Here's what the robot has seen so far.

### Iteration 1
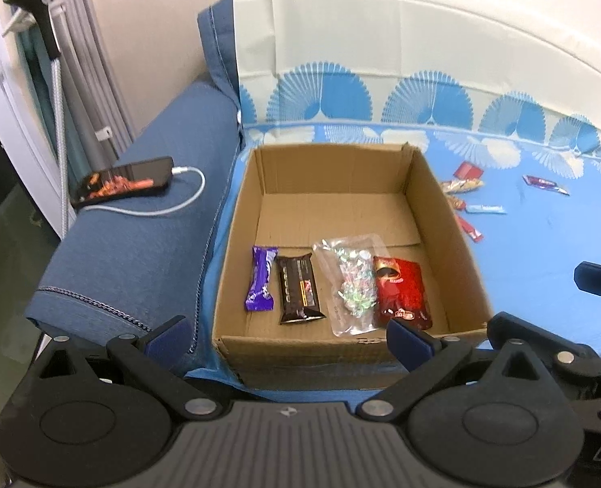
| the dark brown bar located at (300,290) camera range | 0.386 m. |
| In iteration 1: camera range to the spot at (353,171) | 0.505 m. |
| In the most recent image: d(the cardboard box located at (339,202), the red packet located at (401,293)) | 0.212 m. |

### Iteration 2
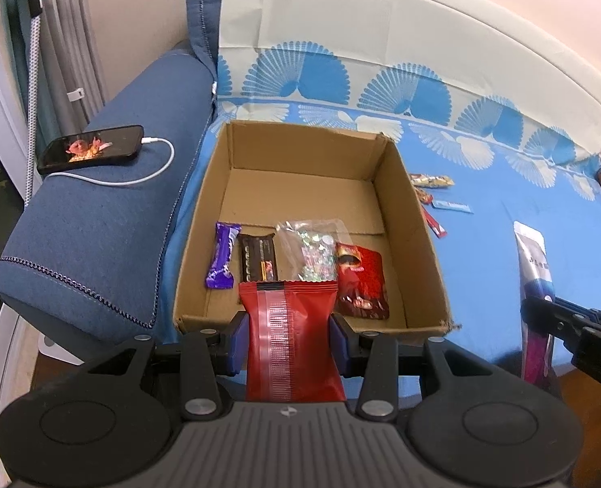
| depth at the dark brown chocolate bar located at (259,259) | 0.397 m. |
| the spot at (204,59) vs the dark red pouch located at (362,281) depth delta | 0.195 m. |
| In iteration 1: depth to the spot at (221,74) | 0.633 m. |
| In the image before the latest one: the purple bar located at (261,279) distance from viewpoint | 0.383 m. |
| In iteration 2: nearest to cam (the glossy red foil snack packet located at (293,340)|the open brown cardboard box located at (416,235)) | The glossy red foil snack packet. |
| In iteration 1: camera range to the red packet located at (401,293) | 0.374 m. |
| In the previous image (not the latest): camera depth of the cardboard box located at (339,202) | 0.523 m. |
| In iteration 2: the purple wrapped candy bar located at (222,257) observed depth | 0.377 m. |
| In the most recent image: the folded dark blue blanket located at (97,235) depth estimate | 0.276 m. |
